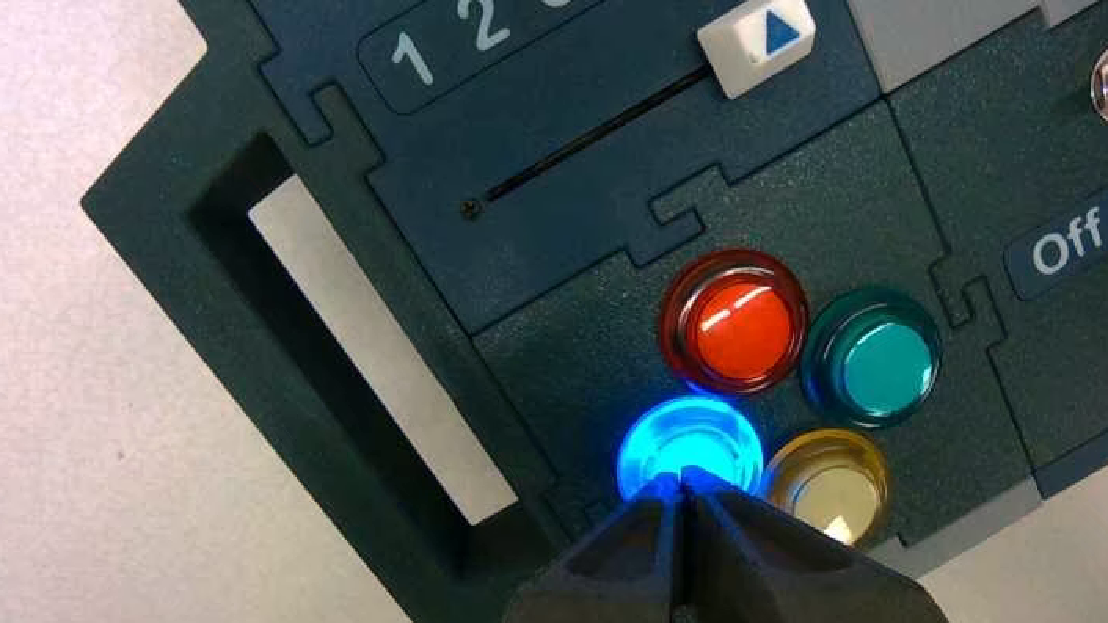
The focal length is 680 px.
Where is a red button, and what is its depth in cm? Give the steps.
Pixel: (735, 324)
Opposite edges: (661, 302), (804, 338)
Apparent size = √((804 − 661)² + (338 − 302)²) = 147 px
True size ≈ 3.2 cm
Distance = focal length × true size / apparent size = 680 × 3.2 / 147 = 14.8 cm
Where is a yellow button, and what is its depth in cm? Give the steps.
Pixel: (826, 484)
Opposite edges: (780, 448), (886, 508)
Apparent size = √((886 − 780)² + (508 − 448)²) = 122 px
True size ≈ 2.9 cm
Distance = focal length × true size / apparent size = 680 × 2.9 / 122 = 16.2 cm
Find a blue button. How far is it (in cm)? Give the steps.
Pixel: (689, 444)
Opposite edges: (620, 448), (760, 441)
Apparent size = √((760 − 620)² + (448 − 441)²) = 140 px
True size ≈ 3.1 cm
Distance = focal length × true size / apparent size = 680 × 3.1 / 140 = 15.1 cm
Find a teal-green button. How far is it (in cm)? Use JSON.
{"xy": [871, 360], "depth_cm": 14.6}
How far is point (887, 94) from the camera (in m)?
0.142
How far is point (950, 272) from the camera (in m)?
0.153
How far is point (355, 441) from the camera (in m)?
0.146
